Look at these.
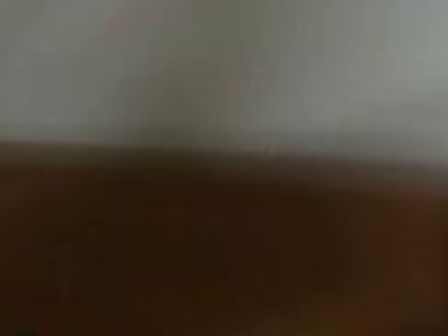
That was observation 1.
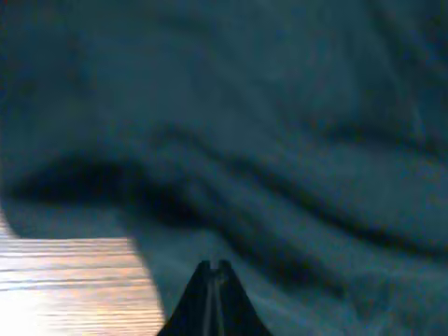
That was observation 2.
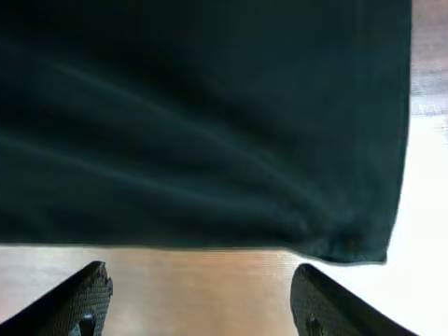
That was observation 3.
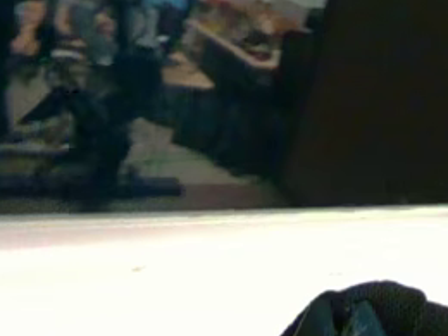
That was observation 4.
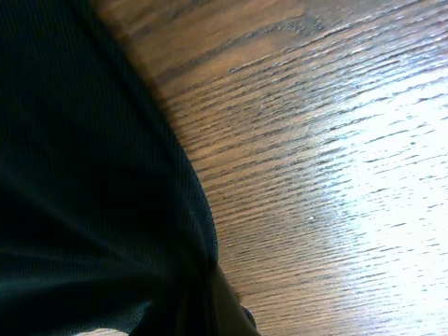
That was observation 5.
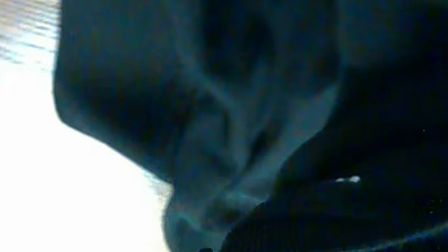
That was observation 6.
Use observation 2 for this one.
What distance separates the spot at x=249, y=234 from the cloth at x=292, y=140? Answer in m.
They're about 0.07 meters apart.

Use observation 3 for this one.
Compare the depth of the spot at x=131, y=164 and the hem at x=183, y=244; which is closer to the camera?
The spot at x=131, y=164 is the nearer one.

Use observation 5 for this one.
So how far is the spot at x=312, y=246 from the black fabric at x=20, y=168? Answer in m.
Around 0.08 meters.

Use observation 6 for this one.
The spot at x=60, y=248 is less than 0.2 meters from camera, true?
No

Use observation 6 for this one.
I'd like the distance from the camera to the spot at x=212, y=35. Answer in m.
Approximately 0.16 meters.

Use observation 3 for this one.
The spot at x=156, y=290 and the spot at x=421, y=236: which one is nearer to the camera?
Looks like the spot at x=421, y=236.

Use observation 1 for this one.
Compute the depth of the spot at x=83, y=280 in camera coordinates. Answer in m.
Approximately 0.35 meters.

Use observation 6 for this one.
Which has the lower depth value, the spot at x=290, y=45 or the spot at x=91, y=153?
The spot at x=290, y=45, by the look of it.

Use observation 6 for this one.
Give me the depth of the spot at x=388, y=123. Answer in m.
Approximately 0.17 meters.

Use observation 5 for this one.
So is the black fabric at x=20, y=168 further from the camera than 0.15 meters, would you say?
No

